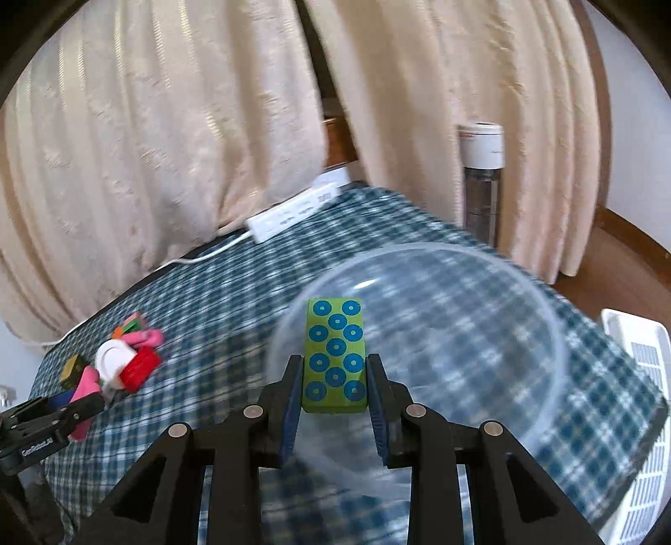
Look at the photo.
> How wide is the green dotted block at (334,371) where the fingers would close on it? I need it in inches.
Approx. 1.1 in.
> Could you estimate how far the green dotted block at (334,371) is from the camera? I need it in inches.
Approx. 4.4 in.
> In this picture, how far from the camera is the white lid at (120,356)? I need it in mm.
Approx. 245 mm.
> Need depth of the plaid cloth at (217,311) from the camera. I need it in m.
Approx. 0.319 m.
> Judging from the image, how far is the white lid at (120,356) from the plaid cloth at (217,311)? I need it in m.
Approx. 0.160 m.
